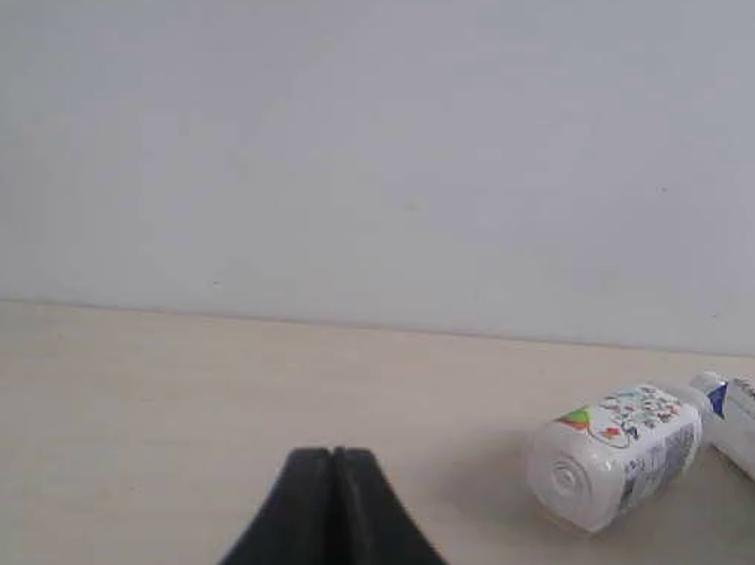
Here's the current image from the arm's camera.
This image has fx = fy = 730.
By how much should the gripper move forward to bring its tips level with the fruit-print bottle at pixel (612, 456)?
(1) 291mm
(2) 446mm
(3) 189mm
1
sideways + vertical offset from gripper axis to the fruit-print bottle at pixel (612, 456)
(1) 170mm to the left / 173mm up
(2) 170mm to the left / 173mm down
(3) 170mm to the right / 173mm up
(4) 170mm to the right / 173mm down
4
